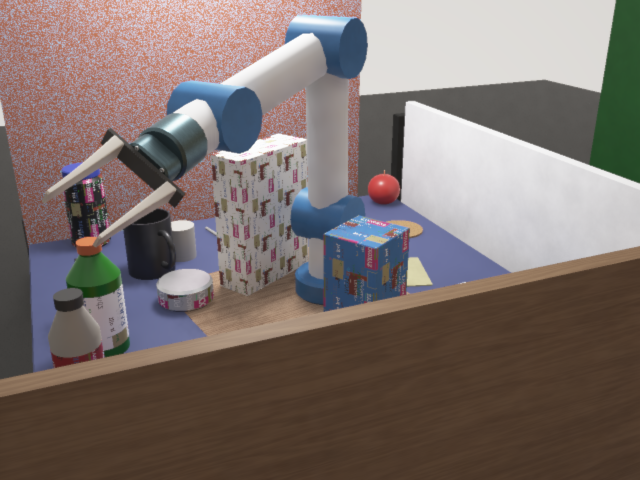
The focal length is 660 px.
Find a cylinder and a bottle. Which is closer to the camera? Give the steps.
Cylinder: pixel (184, 240), depth ~ 114.4 cm
Bottle: pixel (101, 294), depth ~ 84.2 cm
Comparison: 84.2 < 114.4
Answer: bottle
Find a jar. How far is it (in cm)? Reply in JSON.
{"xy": [86, 206], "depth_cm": 117.1}
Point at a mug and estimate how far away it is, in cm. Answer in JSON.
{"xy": [150, 246], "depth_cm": 107.2}
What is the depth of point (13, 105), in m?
1.29
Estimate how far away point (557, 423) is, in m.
0.63
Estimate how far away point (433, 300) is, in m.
0.51
